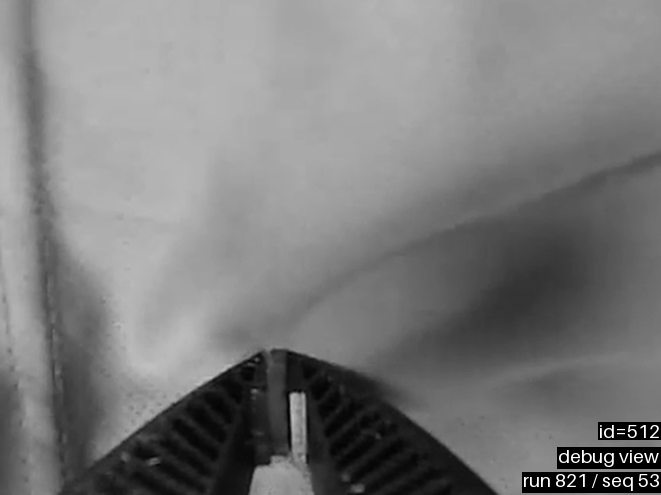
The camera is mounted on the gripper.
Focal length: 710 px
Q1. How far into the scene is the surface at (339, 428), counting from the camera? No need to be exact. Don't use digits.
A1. one hundred six millimetres

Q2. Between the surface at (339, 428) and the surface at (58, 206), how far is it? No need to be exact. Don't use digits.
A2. fifty-seven millimetres

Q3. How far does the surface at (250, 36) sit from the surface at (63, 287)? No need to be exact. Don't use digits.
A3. fifty-two millimetres

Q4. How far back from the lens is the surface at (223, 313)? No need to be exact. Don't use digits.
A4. one hundred twenty millimetres

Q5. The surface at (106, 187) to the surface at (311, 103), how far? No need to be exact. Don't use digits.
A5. thirty-six millimetres

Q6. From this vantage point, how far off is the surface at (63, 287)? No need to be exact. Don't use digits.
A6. one hundred eighteen millimetres

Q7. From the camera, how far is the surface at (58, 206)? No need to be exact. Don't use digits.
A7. one hundred fourteen millimetres

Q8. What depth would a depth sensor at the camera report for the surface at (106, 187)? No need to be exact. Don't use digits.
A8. one hundred fourteen millimetres

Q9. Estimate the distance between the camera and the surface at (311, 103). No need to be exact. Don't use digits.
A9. one hundred nine millimetres

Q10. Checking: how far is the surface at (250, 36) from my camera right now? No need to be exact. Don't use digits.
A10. one hundred six millimetres

